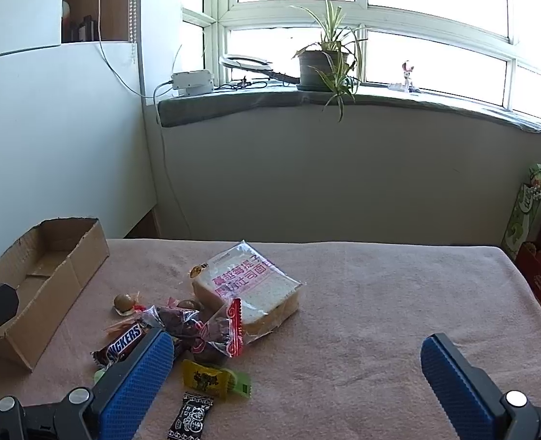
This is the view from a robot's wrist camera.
Prompt: Tell me the distance from the camera to the round brown sweet at (124, 302). (Unit: centimetres)
Response: It's about 33 centimetres away.

Prompt: depth of the cloth-covered table at (390, 306)
(Unit: centimetres)
Response: Roughly 31 centimetres from the viewpoint.

Prompt: Is the potted plant at (324, 63) or is the surface at (490, 45) the farther one from the camera?
Response: The surface at (490, 45) is more distant.

Prompt: For this image, determine the depth of the surface at (251, 34). (Unit: centimetres)
Response: 131 centimetres or so.

